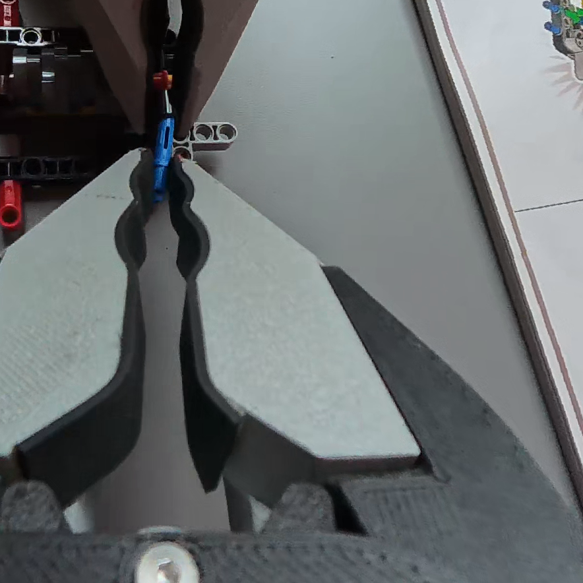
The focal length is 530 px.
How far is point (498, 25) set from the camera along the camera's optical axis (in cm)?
22.5

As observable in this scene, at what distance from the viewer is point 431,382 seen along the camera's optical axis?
0.274 feet

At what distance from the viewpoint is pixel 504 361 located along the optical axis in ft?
0.703

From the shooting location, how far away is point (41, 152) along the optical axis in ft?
0.523

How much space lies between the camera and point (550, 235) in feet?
0.724

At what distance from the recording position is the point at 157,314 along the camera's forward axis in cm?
17.3

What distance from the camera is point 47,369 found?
0.072 meters

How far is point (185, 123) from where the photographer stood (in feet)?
0.497

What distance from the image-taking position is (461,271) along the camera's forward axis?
213mm

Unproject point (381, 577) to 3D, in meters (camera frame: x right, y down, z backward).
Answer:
(0.007, 0.026, -0.058)
